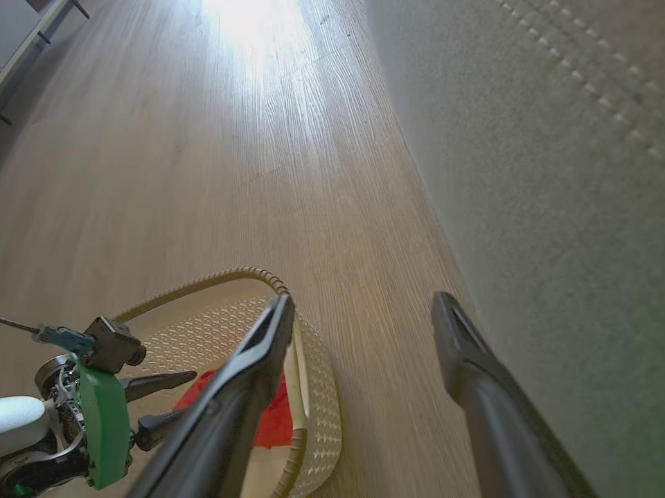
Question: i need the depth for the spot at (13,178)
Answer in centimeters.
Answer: 117.4cm from the camera.

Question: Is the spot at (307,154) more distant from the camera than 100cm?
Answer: no

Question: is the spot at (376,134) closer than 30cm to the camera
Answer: no

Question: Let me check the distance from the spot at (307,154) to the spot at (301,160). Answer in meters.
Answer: They're about 0.016m apart.

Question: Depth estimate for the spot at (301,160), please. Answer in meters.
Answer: I'd say 0.651m.

